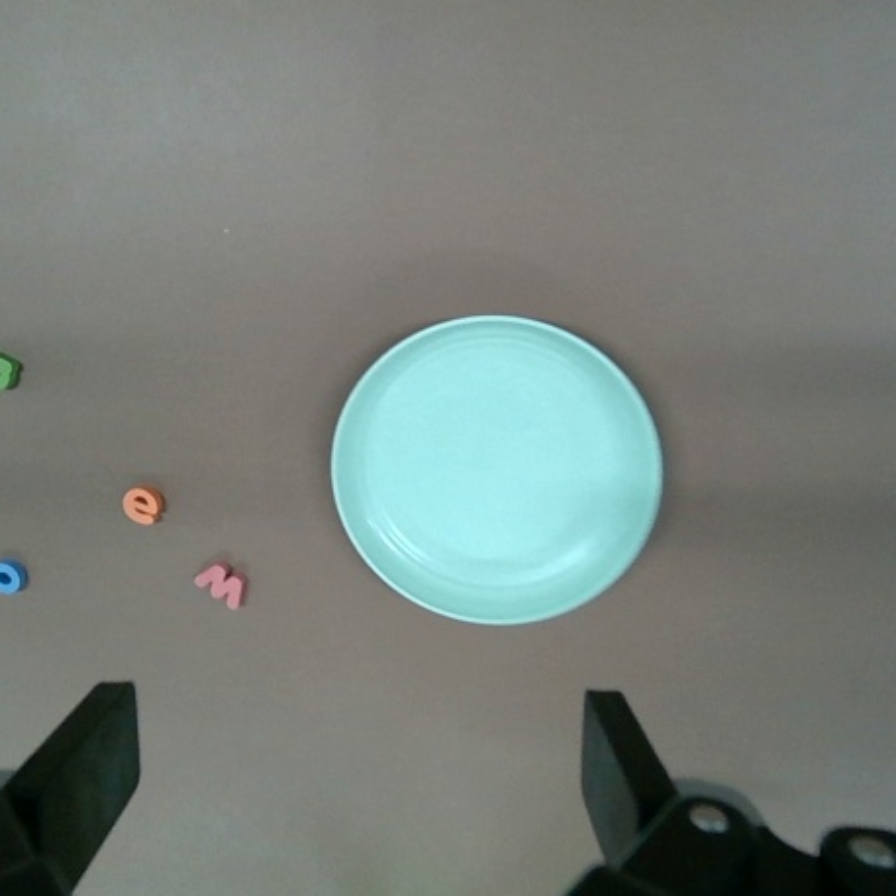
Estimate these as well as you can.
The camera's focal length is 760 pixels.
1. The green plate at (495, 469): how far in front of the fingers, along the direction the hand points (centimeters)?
31.8cm
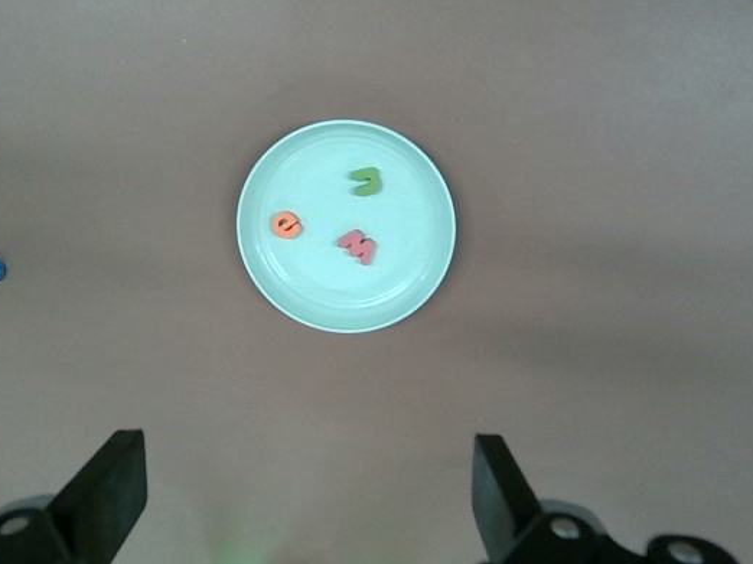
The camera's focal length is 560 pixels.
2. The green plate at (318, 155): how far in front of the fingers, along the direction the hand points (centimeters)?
35.7cm
